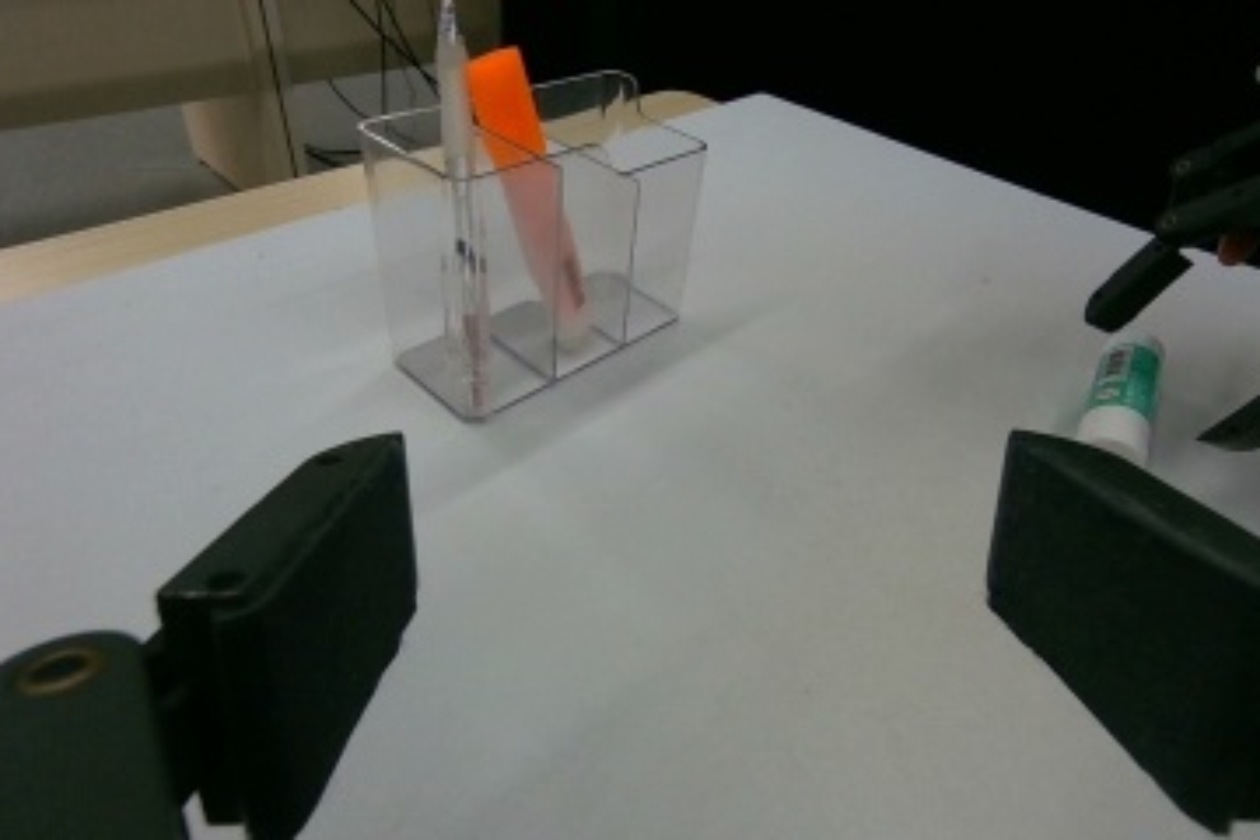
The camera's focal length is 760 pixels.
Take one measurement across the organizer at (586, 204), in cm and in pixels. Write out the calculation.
True size ≈ 13.1 cm
Edge pixels: (384, 276), (693, 215)
Size in pixels = √((693 − 384)² + (276 − 215)²) = 315 px
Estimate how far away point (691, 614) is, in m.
0.242
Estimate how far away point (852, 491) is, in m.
0.292
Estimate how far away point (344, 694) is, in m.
0.079
